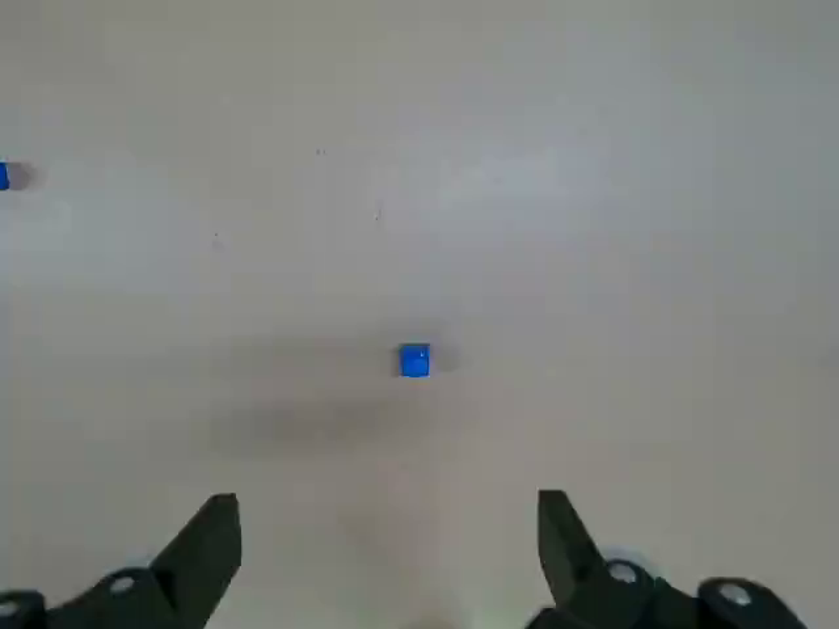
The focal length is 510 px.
Q: Tell the distance of the fingers tips to the blue block at column 414, row 354. Answer in cm.
A: 42.8 centimetres from the fingertips.
